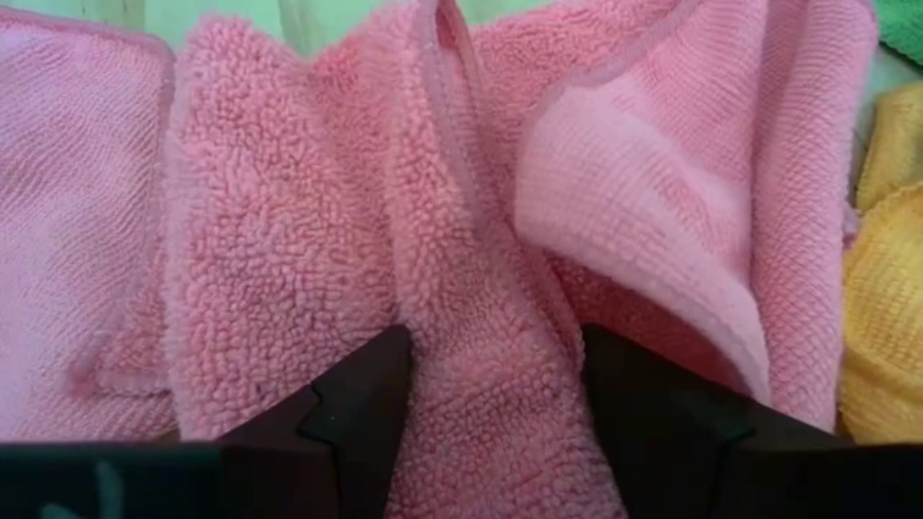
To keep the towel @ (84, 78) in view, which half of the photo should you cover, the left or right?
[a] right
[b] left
a
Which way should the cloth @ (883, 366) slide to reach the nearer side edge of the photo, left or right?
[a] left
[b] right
b
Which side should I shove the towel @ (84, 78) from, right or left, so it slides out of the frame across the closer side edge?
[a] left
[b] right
b
